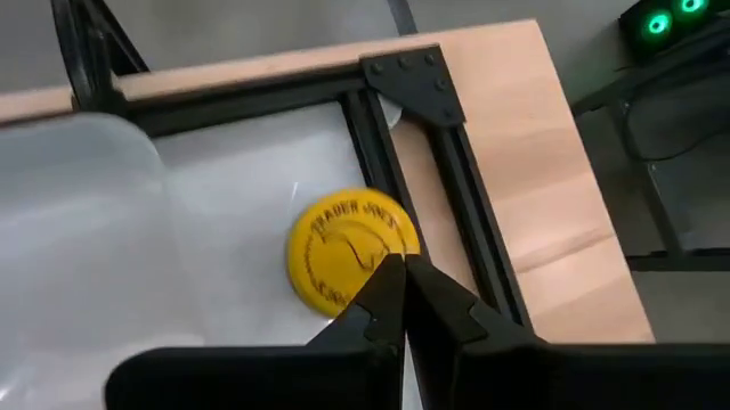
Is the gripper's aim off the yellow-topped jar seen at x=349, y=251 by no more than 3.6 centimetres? No
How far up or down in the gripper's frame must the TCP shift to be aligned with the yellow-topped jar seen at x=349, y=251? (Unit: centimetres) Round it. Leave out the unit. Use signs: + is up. -4
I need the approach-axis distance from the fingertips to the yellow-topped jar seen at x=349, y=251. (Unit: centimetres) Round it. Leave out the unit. 10
